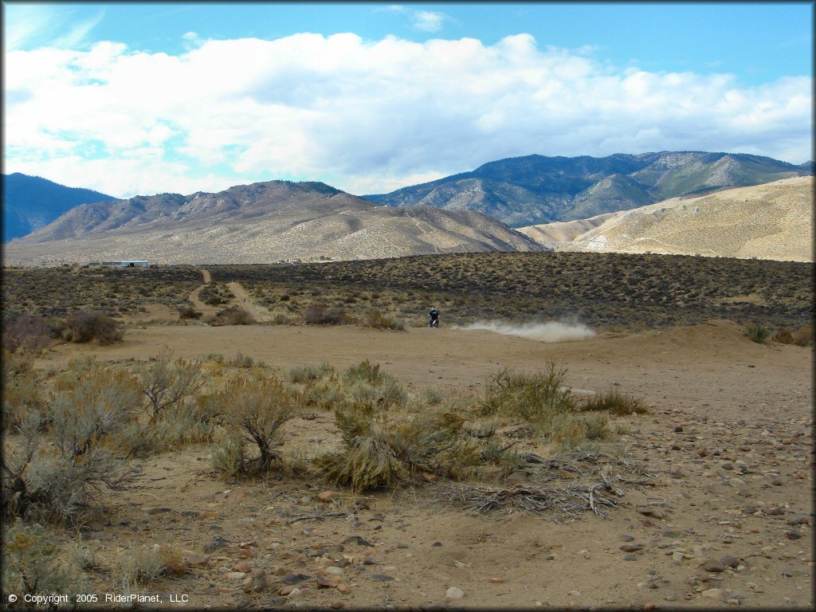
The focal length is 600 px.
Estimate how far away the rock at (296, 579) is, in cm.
469.9
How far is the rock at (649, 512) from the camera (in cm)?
592.6
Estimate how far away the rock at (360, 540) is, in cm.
546.1
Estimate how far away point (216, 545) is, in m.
5.27
